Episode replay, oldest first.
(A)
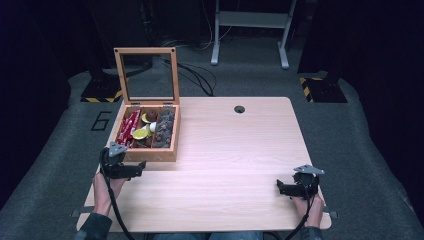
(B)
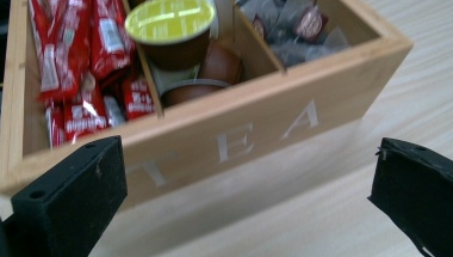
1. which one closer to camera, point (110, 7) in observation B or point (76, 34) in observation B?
I'd say point (76, 34) in observation B.
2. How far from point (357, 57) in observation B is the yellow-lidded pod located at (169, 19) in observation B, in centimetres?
Around 11.1 cm, point to point.
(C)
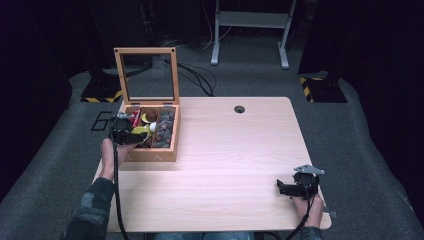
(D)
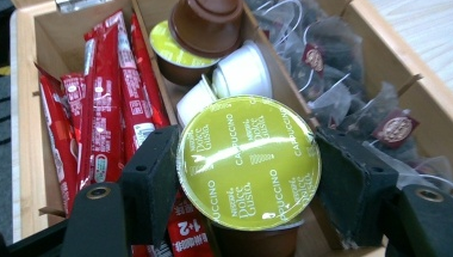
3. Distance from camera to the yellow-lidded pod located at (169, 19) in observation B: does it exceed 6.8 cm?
yes
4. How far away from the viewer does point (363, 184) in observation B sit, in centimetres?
18.2 cm from the camera.
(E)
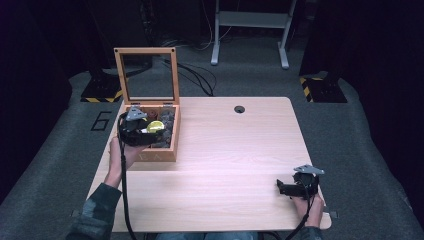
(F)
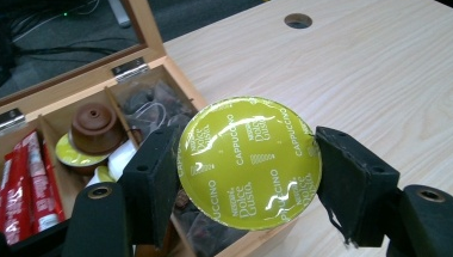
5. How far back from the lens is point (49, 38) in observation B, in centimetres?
Estimated at 16.1 cm.
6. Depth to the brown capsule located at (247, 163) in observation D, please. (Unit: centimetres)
Its depth is about 8.3 cm.
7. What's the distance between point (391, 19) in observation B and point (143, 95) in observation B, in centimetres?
Around 27.2 cm, point to point.
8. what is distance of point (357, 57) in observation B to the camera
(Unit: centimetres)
It's 14.6 cm away.
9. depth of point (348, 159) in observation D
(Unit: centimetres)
About 7.5 cm.
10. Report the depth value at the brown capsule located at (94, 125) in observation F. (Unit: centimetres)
Approximately 23.5 cm.
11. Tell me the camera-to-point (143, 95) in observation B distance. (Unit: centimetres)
Somewhere near 18.0 cm.
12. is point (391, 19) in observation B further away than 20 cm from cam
yes
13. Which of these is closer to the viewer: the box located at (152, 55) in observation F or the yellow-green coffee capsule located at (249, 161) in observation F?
The yellow-green coffee capsule is in front.
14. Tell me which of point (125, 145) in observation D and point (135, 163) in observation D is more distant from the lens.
Point (125, 145) in observation D is the more distant one.
